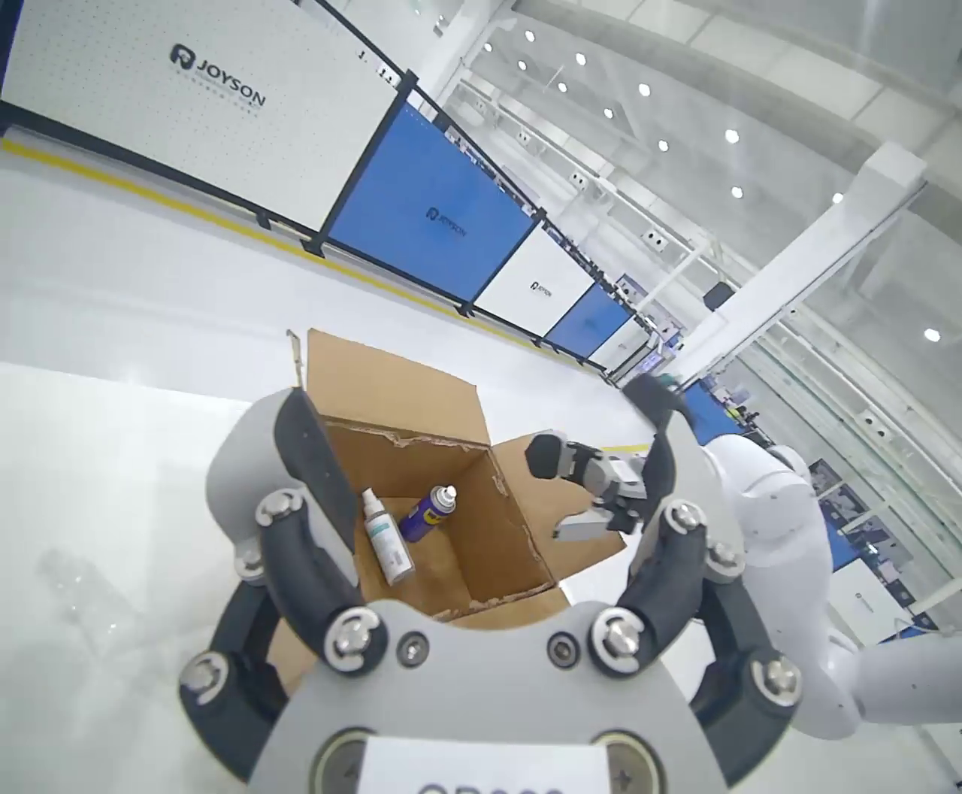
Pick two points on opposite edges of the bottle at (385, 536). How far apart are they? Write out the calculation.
Real size ≈ 13.7 cm
Edge pixels: (366, 489), (402, 578)
Apparent size = sqrt((402 - 366)^2 + (578 - 489)^2) = 96 px
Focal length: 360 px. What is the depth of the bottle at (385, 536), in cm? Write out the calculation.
Depth = focal length * real size / apparent size = 360 * 13.7 / 96 = 51.4 cm
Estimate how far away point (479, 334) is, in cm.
350.6
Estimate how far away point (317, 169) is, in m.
1.998
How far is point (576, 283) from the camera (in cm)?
415.0
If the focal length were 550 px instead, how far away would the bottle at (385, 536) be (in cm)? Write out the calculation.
Depth = focal length * real size / apparent size = 550 * 13.7 / 96 = 78.5 cm
